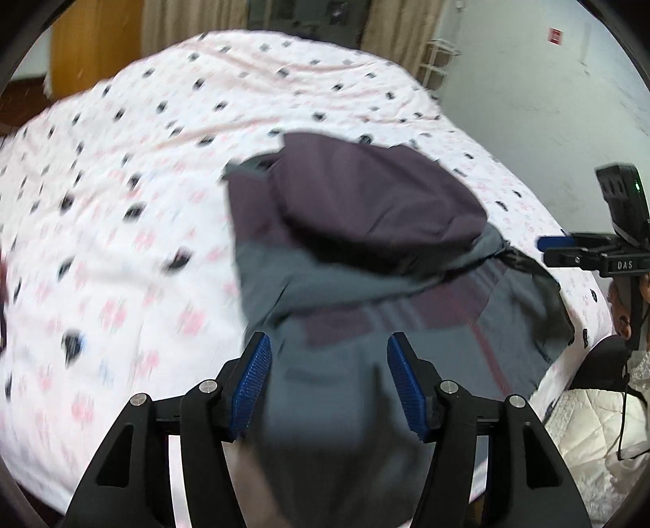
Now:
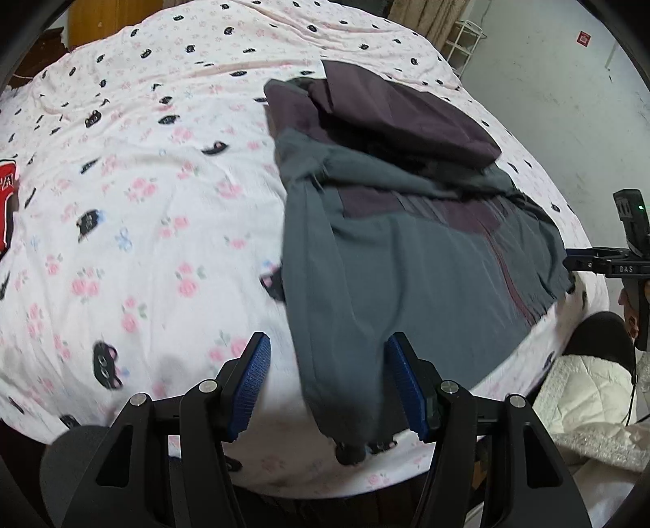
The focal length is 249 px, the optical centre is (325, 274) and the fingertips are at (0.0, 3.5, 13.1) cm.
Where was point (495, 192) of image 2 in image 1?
[482, 259]
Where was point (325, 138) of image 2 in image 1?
[286, 243]
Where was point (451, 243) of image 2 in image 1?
[427, 353]
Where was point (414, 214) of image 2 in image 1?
[384, 330]
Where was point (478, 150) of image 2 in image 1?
[459, 236]
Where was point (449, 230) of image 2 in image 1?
[425, 335]
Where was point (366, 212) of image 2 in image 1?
[330, 342]
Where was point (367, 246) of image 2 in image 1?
[330, 384]
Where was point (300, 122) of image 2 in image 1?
[257, 226]
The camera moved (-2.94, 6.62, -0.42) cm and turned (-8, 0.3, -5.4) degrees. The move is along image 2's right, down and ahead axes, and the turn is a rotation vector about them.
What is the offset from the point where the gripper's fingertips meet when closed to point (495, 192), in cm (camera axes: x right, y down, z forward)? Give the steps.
In image 1: (482, 259)
Lens distortion: too large to triangulate
Depth by eye ≈ 23.8 cm
Right of the camera ≈ 20.4 cm
Down from the camera ≈ -10.0 cm
From the fingertips = (right, down, depth) - fingertips = (20.4, -10.0, 23.8) - (0.0, 3.5, 13.1) = (20.4, -13.5, 10.7) cm
If I closed now, would that point be between the fingertips? no
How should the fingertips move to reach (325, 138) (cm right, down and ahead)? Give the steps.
In image 1: (286, 243)
Lens distortion: too large to triangulate
Depth by eye ≈ 19.6 cm
Right of the camera ≈ 0.0 cm
Down from the camera ≈ -12.0 cm
From the fingertips = (right, down, depth) - fingertips = (0.0, -12.0, 19.6) - (0.0, 3.5, 13.1) = (0.0, -15.5, 6.5) cm
If I closed now, would that point be between the fingertips? no
